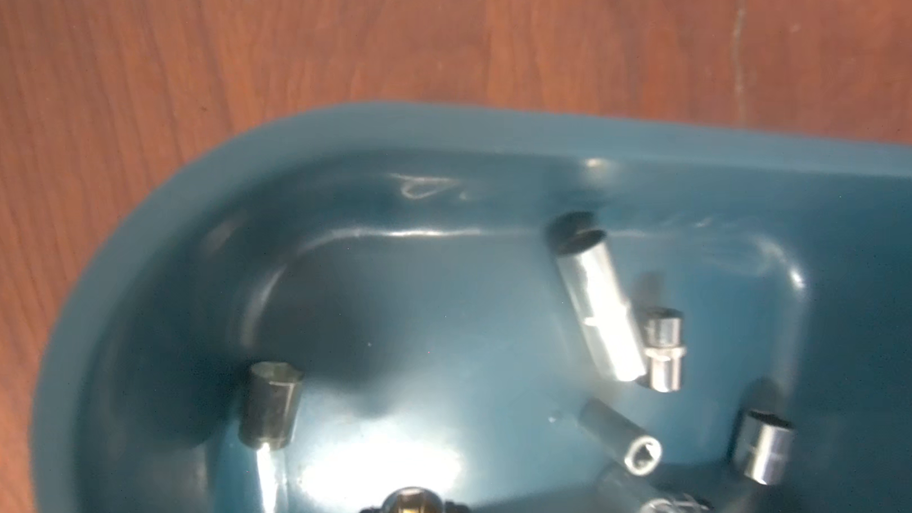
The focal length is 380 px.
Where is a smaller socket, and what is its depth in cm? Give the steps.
Pixel: (767, 433)
Opposite edges: (752, 480), (773, 414)
Size in pixels = sqrt((773 - 752)^2 + (480 - 414)^2) = 69 px
Actual size: about 2.8 cm
Distance from the camera = focal length * actual size / size in pixels = 380 * 2.8 / 69 = 15.4 cm
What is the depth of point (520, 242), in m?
0.13
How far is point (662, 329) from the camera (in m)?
0.14
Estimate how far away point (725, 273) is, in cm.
15.1
